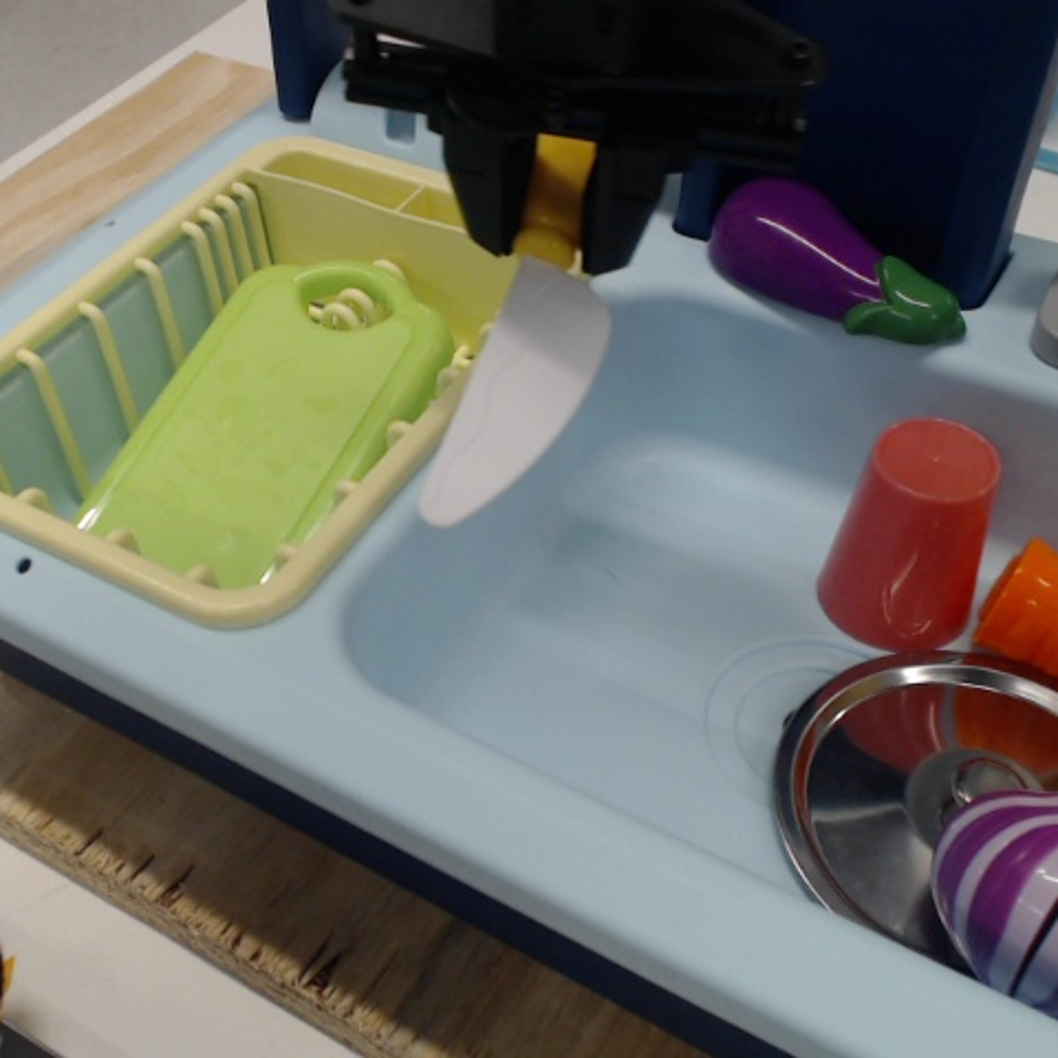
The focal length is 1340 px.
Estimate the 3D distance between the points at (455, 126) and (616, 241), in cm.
4.9
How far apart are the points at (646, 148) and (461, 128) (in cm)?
4.0
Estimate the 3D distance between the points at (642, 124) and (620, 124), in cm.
0.6
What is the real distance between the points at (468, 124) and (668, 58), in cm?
4.4
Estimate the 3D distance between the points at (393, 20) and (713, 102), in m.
0.070
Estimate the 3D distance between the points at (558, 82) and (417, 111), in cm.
4.4
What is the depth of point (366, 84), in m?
0.296
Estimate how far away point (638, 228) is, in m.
0.305
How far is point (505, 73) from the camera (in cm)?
29.1
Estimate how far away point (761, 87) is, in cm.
26.5
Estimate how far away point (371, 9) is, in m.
0.277
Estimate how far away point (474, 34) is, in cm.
27.3
